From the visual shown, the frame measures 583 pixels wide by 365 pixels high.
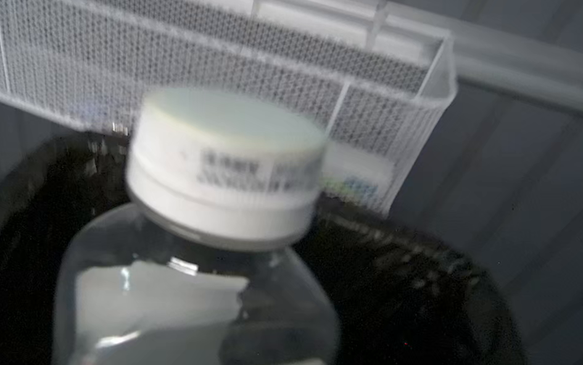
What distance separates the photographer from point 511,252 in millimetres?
496

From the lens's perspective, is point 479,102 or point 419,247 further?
point 479,102

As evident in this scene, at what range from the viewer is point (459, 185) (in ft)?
1.517

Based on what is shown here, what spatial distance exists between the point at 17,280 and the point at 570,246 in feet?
1.633

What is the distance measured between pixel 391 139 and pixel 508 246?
0.236 m

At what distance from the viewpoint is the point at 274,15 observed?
0.360 meters

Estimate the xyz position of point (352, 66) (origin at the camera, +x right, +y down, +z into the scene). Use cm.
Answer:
(4.5, -9.0, 36.6)

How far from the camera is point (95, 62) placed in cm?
30.6

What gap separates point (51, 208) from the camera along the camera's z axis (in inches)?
10.01

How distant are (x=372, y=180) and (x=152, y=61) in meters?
0.196

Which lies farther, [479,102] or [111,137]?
[479,102]

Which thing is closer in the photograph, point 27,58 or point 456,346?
point 456,346

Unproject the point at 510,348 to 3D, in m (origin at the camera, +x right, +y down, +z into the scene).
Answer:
(0.109, 0.081, 0.255)

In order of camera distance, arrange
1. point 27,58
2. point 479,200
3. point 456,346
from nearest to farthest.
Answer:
point 456,346
point 27,58
point 479,200

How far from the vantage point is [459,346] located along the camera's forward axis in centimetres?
27.6

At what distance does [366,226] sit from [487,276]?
0.236 feet

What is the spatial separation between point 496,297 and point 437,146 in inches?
7.46

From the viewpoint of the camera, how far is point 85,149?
0.272 metres

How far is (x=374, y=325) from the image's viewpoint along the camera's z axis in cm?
33.8

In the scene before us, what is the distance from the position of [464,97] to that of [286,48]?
0.162 meters

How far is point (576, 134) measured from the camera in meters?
0.419

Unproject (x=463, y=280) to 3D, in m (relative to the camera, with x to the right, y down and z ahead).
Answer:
(0.100, 0.056, 0.293)

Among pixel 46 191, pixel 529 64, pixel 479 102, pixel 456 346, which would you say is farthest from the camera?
pixel 479 102
